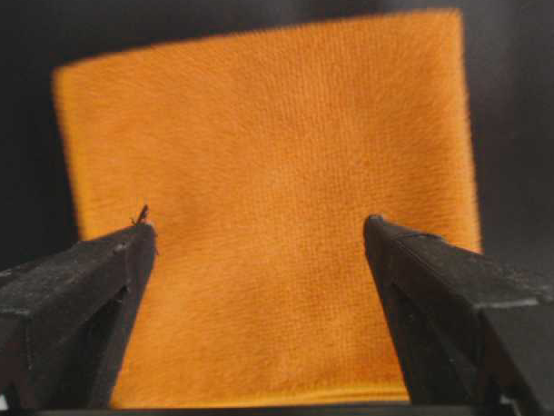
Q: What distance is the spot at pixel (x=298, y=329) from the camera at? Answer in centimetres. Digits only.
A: 21.5
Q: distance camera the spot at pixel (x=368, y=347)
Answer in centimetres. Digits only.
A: 21.3
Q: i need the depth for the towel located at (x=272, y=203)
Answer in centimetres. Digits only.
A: 21.5
